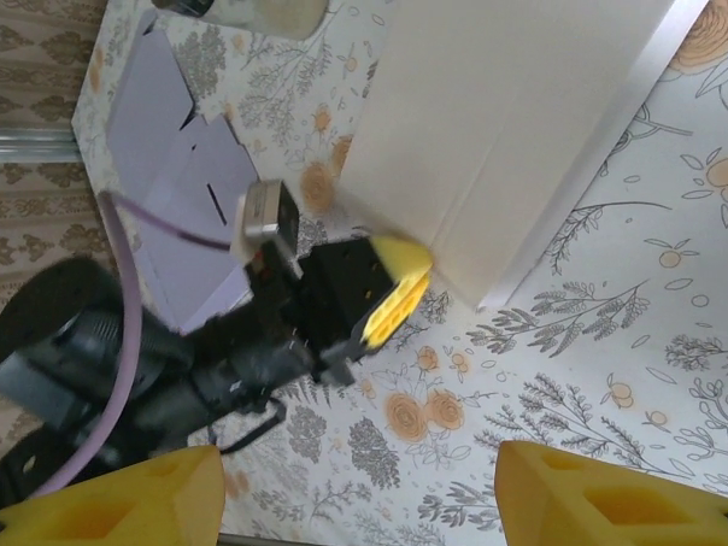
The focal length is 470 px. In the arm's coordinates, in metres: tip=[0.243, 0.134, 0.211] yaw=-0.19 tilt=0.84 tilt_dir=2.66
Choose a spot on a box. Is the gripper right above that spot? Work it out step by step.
Box: pixel (508, 118)
Spot straight below the gripper: (655, 292)
Offset right in the image ≈ -0.069 m
Offset up in the image ≈ 0.085 m
Image right, in the arm's axes = (cos(yaw), sin(yaw)) = (cos(-0.19), sin(-0.19)) = (0.982, -0.189)
Image up, in the arm's axes = (-sin(yaw), cos(yaw)) = (0.189, 0.982)
Move = offset right * image right + offset up * image up = -0.069 * (0.982, -0.189) + 0.085 * (0.189, 0.982) = (-0.052, 0.097) m
Goal = tip + move = (0.243, 0.134) + (-0.052, 0.097) = (0.191, 0.231) m
Length of the move = sqrt((-0.052)^2 + 0.097^2) = 0.110 m
Lined up (within 0.02 m)? 0.110 >= 0.02, so no
